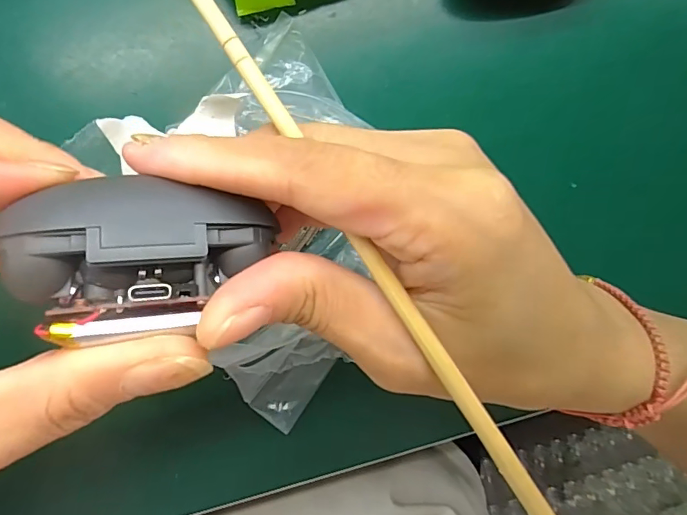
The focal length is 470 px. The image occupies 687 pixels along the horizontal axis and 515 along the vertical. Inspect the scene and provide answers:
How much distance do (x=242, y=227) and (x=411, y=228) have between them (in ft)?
0.135

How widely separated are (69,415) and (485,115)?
73.8 cm

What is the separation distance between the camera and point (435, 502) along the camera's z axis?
0.353m

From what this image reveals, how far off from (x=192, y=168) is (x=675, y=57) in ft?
1.940

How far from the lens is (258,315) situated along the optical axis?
0.108 m

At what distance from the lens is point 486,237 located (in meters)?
0.104

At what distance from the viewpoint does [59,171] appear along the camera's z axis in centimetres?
10.1

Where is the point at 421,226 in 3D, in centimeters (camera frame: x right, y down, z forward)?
(1.6, -0.7, 10.3)

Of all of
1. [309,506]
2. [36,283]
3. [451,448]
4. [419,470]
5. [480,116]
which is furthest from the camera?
[480,116]

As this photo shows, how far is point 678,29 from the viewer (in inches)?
20.00

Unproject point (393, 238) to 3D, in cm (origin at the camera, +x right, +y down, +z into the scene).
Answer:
(1.1, -0.5, 10.7)

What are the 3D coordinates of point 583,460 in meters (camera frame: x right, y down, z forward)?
(0.396, 0.331, 0.879)

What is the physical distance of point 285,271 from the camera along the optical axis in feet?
0.369

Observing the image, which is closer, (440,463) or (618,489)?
(440,463)

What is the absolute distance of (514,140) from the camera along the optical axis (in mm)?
717

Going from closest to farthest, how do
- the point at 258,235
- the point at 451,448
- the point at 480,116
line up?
the point at 258,235
the point at 451,448
the point at 480,116

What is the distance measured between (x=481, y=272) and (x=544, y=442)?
2.826 feet

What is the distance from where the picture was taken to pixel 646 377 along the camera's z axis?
0.517ft

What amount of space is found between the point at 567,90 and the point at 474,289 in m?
0.638

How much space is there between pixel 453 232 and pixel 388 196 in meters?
0.016

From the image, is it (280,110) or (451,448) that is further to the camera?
(451,448)

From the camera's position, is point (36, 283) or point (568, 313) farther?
point (568, 313)

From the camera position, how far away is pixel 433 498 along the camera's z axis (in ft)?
1.160
